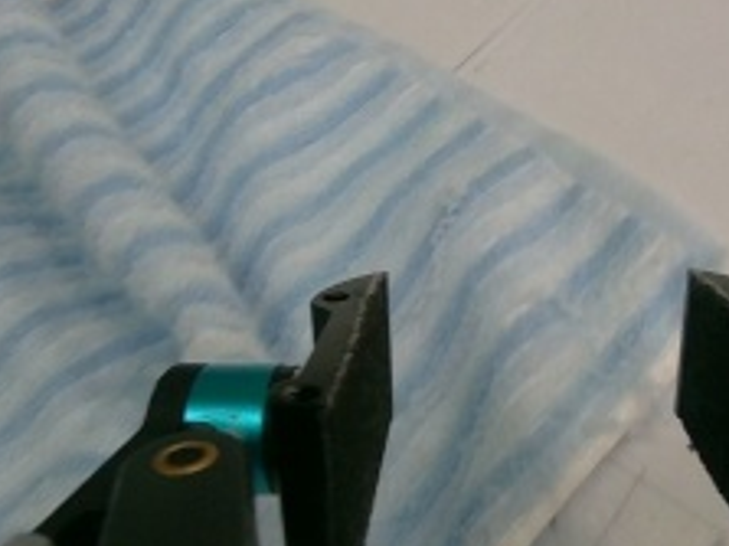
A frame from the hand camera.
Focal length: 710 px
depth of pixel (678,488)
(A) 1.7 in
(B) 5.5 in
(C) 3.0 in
(B)

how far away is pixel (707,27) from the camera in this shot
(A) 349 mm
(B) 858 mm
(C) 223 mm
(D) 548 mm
(C)

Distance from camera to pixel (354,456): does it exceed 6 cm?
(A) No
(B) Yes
(B)

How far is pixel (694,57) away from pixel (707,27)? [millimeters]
16 mm

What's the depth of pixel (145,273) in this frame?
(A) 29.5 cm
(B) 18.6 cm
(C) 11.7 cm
(B)

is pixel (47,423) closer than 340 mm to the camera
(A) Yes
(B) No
(A)

